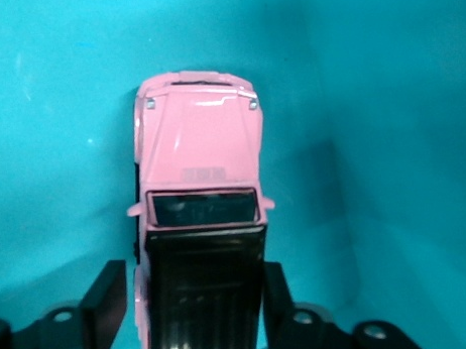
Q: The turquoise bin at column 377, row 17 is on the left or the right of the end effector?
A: right
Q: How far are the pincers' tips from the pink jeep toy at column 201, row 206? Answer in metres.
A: 0.046 m
